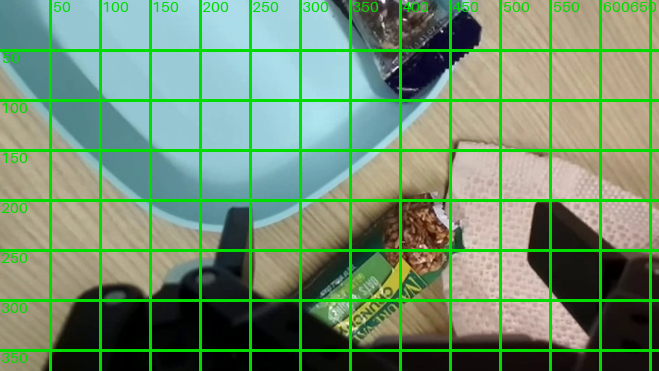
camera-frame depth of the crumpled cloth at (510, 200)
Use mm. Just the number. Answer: 291
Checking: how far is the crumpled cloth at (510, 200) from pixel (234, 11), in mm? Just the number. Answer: 177
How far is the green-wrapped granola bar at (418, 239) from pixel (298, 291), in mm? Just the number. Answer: 70
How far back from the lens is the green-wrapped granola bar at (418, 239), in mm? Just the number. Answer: 266
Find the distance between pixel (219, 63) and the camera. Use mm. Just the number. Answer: 246
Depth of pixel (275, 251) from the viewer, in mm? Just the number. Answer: 280
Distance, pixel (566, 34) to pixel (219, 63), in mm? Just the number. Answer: 177
